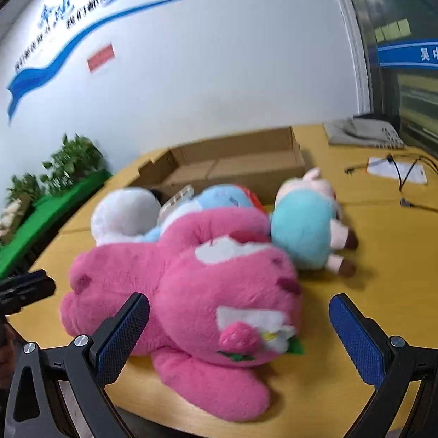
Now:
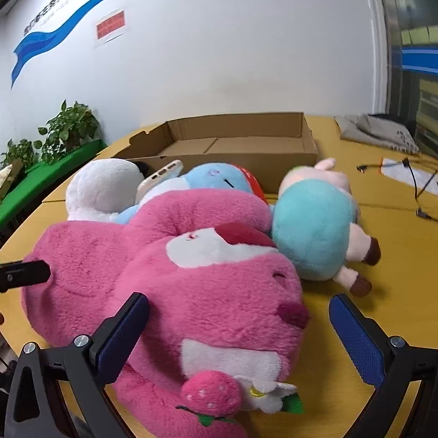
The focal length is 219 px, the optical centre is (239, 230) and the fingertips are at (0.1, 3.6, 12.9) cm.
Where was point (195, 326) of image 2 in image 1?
[224, 297]
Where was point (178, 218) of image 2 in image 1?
[199, 232]
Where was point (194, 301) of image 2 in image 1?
[221, 282]
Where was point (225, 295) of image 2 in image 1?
[241, 276]
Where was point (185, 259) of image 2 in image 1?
[210, 258]
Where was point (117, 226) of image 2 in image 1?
[150, 243]
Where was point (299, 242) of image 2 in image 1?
[291, 239]
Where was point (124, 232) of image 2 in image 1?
[158, 247]
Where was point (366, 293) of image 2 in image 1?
[352, 274]
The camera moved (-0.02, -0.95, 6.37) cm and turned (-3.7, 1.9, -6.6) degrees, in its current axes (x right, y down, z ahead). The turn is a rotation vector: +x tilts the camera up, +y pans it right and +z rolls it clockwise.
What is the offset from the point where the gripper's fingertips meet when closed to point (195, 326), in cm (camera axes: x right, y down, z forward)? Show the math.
Match in image 1: (224, 297)
Lens distortion: too large to triangulate
Depth by eye ≈ 10.1 cm
Right of the camera ≈ -2.2 cm
Down from the camera ≈ 4.8 cm
From the fingertips = (right, down, depth) − fingertips = (-2.2, 4.8, 10.1) − (0.1, 3.6, 12.9) = (-2.3, 1.2, -2.8) cm
Between the fingers? maybe
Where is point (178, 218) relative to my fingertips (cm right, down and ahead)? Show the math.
Match in image 1: (199, 232)
Lens distortion: too large to triangulate
Depth by eye ≈ 18.9 cm
Right of the camera ≈ -5.4 cm
Down from the camera ≈ -1.1 cm
From the fingertips = (right, down, depth) − fingertips = (-5.4, -1.1, 18.9) − (0.1, 3.6, 12.9) = (-5.5, -4.7, 6.0) cm
Between the fingers? no
